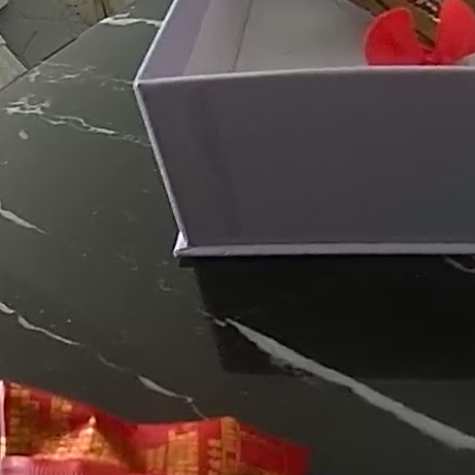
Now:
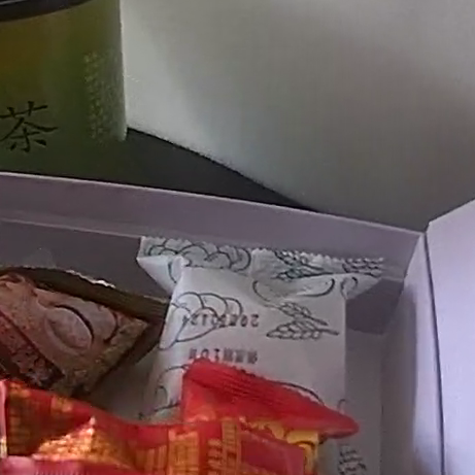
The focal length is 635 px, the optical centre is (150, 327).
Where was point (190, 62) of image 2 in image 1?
out of view
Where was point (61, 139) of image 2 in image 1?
out of view
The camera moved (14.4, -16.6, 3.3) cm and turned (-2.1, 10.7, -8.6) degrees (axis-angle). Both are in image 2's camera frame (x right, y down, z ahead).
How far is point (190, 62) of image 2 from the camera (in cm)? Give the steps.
Same point in image 1: out of view, so can't triangulate
Depth by eye ≈ 26.5 cm
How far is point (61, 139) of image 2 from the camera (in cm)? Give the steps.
Same point in image 1: out of view, so can't triangulate
Depth by eye ≈ 23.5 cm
